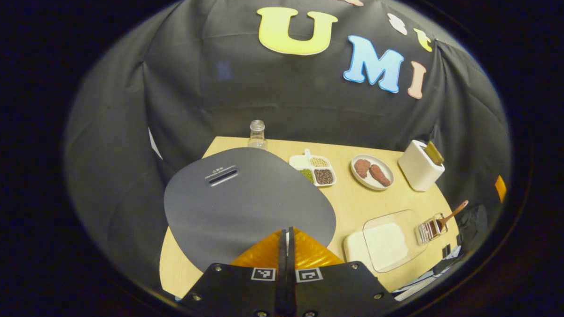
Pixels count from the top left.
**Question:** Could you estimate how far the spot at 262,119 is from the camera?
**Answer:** 26.5 in

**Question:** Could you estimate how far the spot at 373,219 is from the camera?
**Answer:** 15.5 in

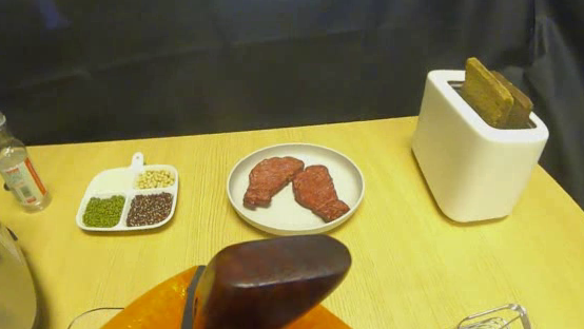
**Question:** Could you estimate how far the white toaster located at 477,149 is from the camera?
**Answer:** 14.3 in

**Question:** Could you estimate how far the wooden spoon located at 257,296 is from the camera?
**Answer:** 2.6 in

